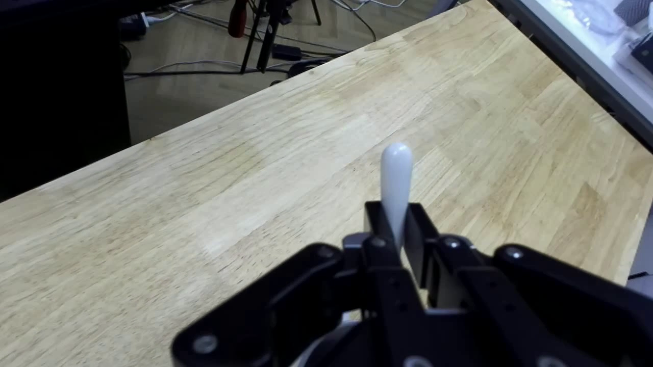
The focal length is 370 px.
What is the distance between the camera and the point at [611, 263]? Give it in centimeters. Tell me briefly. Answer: Seen from the camera, the point at [611, 263] lies at a depth of 54.8 centimeters.
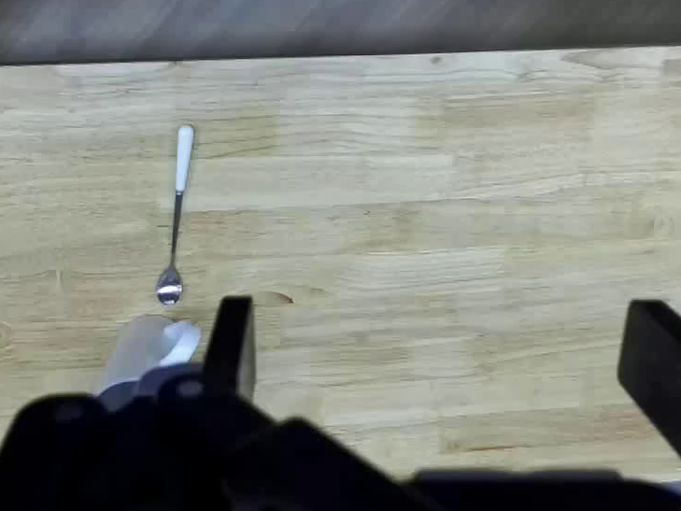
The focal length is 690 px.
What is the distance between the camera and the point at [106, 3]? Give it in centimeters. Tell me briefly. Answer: Seen from the camera, the point at [106, 3] lies at a depth of 119.5 centimeters.
